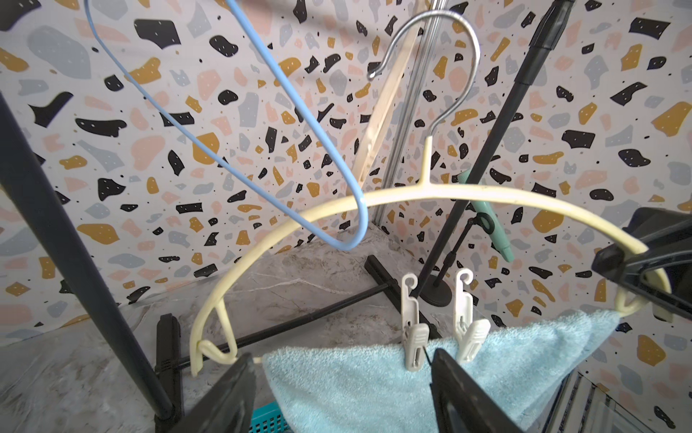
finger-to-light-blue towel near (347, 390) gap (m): 0.16
